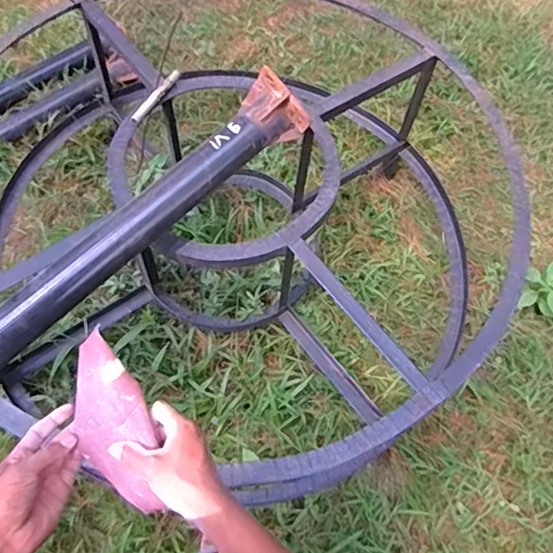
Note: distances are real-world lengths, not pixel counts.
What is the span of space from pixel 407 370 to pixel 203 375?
2.151 ft

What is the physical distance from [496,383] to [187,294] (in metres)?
0.99

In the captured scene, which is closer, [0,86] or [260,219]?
[260,219]

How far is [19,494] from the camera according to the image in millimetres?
516

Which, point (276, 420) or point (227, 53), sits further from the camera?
point (227, 53)

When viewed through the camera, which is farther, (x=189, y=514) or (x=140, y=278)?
(x=140, y=278)

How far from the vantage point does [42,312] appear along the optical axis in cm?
93.7

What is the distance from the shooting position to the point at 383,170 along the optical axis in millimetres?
1887

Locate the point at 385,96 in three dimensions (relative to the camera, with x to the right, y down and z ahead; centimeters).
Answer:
(41.9, -69.6, 201.2)

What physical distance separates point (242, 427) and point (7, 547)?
37.27 inches

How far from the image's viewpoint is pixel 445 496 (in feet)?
4.54

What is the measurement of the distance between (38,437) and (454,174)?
174.4 cm

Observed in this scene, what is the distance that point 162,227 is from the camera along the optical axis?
3.368ft

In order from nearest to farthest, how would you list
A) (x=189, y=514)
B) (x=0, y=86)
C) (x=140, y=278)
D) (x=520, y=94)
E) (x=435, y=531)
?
(x=189, y=514), (x=435, y=531), (x=140, y=278), (x=0, y=86), (x=520, y=94)

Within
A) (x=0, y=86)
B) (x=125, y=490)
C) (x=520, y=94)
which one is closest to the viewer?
(x=125, y=490)

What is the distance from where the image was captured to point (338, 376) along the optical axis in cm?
143.2

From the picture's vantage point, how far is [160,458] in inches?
21.30

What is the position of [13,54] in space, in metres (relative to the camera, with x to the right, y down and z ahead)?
(-1.035, -0.875, 2.050)

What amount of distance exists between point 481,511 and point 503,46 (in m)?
1.89

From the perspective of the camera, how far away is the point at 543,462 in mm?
1398

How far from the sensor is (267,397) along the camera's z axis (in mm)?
1457

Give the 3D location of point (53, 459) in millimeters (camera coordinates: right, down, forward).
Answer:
(-238, 195, 556)

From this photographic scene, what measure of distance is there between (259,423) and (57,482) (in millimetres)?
898
